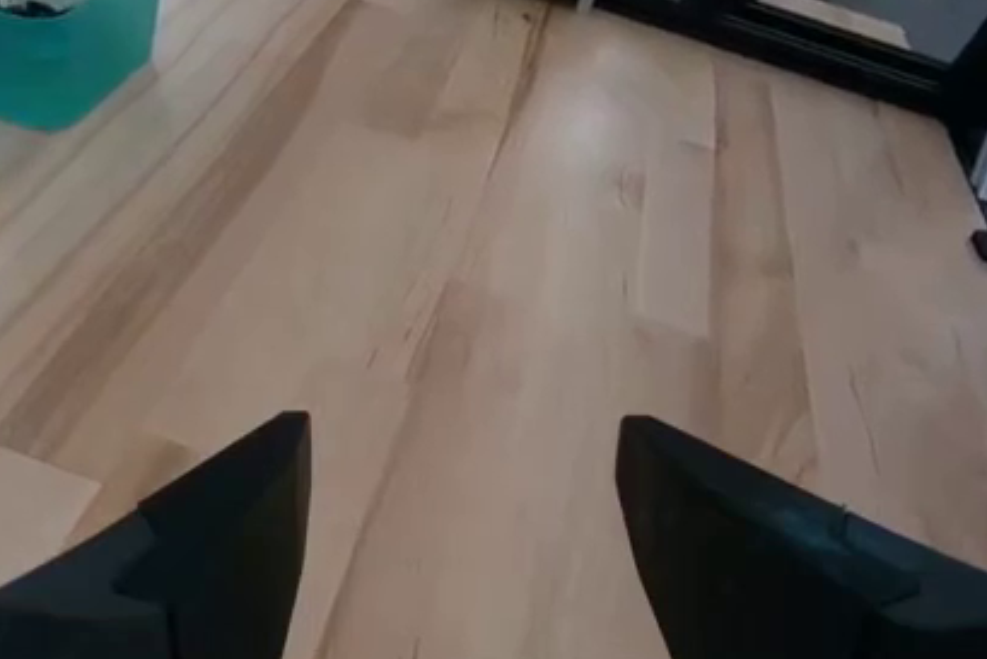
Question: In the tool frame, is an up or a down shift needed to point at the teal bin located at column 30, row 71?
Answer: up

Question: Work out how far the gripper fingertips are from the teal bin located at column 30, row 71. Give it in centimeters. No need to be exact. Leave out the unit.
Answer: 36

